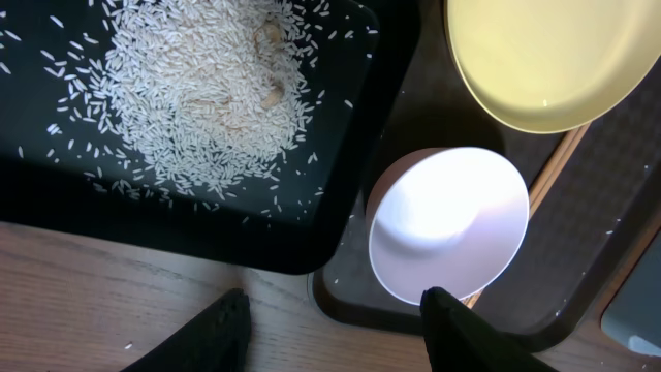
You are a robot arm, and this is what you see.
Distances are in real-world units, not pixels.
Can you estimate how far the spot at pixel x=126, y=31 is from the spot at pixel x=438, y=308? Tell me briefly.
About 8.5 inches apart.
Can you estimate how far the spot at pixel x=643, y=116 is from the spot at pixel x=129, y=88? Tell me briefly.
About 15.9 inches apart.
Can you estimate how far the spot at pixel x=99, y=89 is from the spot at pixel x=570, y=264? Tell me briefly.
About 16.6 inches apart.
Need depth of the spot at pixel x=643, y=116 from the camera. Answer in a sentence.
Its depth is about 11.4 inches.
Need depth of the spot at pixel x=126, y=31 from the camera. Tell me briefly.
7.5 inches, roughly.
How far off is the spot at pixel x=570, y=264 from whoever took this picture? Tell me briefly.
Somewhere near 13.0 inches.
